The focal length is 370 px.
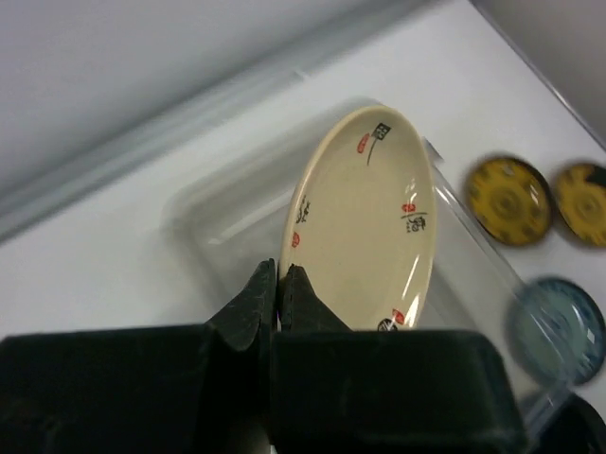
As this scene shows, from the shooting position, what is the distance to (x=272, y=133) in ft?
1.71

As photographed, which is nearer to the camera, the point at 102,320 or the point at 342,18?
the point at 102,320

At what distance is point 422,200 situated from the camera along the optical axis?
8.68 inches

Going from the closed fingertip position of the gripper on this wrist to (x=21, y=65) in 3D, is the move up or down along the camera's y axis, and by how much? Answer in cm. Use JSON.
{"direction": "up", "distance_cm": 16.7}

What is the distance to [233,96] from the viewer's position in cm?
53.9

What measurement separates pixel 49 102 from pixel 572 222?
724mm

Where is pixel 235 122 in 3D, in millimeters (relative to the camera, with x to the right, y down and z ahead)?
(-99, -146, 515)

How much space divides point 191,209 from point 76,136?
163 millimetres

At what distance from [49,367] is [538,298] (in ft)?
2.02

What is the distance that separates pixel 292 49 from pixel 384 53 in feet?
0.50

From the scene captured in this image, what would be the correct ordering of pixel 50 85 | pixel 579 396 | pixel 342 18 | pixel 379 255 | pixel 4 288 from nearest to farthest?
pixel 379 255
pixel 50 85
pixel 4 288
pixel 579 396
pixel 342 18

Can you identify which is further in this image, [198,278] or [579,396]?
[579,396]

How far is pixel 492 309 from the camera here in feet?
1.68

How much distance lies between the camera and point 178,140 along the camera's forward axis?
0.50m

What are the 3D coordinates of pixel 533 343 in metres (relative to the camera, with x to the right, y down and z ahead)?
(0.314, 0.161, 0.508)

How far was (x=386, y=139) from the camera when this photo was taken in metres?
0.19

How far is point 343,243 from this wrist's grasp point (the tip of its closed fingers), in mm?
44

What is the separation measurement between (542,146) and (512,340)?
32.9 cm

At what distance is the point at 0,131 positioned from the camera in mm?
378

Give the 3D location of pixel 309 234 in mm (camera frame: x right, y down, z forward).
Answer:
(1, 3, 164)

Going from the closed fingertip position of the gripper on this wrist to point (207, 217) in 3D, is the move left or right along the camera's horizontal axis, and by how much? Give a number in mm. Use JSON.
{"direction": "left", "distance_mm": 118}

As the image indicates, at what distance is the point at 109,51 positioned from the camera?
1.261 ft

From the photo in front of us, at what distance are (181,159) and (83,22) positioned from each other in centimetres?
18.1

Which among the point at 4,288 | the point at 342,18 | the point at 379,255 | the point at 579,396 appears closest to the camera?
the point at 379,255

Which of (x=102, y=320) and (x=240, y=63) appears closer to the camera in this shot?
(x=102, y=320)

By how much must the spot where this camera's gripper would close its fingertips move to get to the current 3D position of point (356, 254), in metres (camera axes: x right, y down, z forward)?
(0.033, -0.004, 0.043)

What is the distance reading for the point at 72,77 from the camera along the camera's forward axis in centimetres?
38.1
